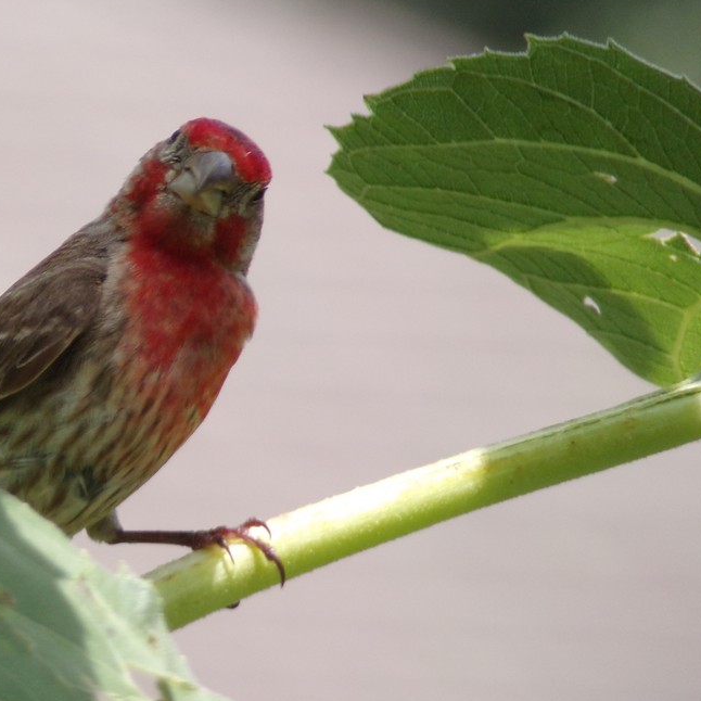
what is distance of the bird to the camera
Options: 35.6 inches | 18.9 inches
Answer:
18.9 inches
